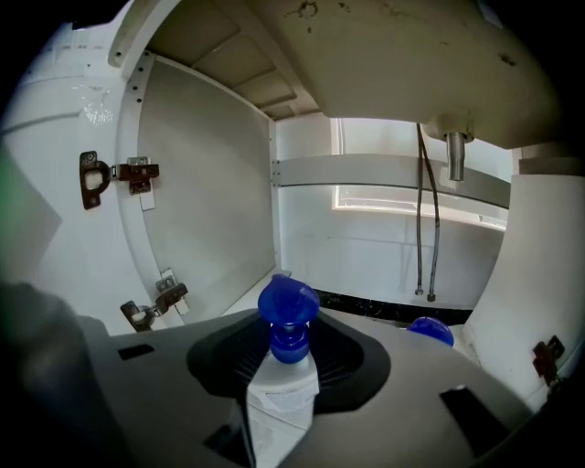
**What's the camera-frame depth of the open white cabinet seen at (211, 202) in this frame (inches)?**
9.9 inches

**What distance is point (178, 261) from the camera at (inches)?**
7.8 inches

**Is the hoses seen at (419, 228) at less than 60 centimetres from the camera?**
yes

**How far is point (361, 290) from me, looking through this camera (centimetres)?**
48.9 centimetres

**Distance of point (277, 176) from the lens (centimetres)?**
45.7 centimetres

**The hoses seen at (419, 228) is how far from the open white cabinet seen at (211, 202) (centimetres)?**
51.3 centimetres

